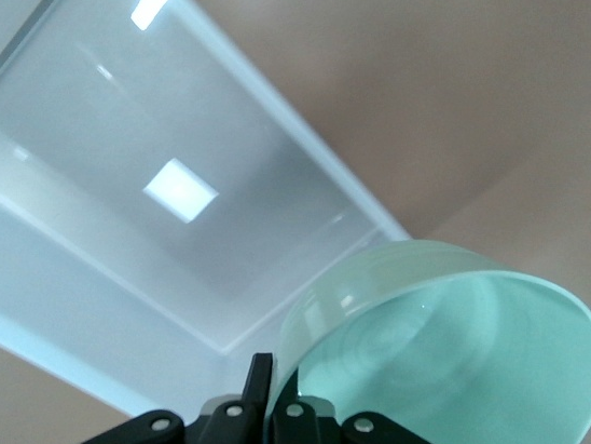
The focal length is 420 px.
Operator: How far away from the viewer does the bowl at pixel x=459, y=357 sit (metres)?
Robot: Roughly 0.210 m.
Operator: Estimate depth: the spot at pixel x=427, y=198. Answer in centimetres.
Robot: Maybe 35.4 cm.
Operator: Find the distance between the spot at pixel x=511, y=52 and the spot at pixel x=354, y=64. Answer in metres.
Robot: It comes to 0.118 m.
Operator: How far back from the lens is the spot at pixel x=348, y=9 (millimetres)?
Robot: Roughly 283 mm.
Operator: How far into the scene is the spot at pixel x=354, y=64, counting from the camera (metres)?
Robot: Around 0.300 m.
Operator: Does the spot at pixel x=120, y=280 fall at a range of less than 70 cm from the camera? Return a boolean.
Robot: true
